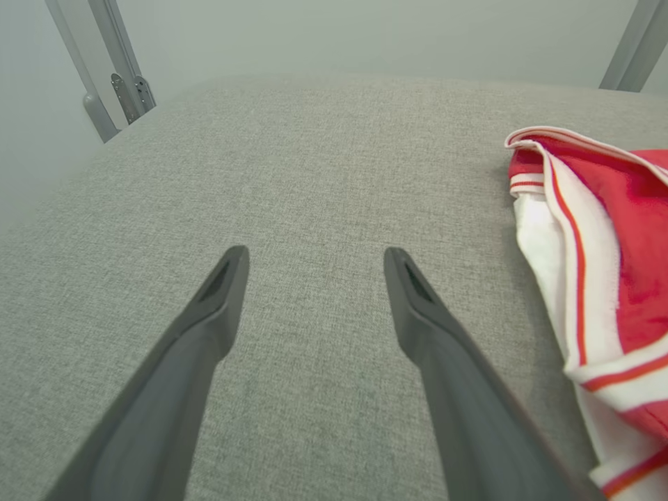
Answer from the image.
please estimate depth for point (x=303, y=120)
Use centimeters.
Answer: about 29.5 centimeters
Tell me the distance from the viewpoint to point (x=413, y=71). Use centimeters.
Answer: about 64.7 centimeters
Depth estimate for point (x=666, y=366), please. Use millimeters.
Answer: about 117 millimeters
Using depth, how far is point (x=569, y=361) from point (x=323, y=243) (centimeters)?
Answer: about 12.0 centimeters
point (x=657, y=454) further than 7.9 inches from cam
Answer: no
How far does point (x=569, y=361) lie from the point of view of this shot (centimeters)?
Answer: about 12.8 centimeters
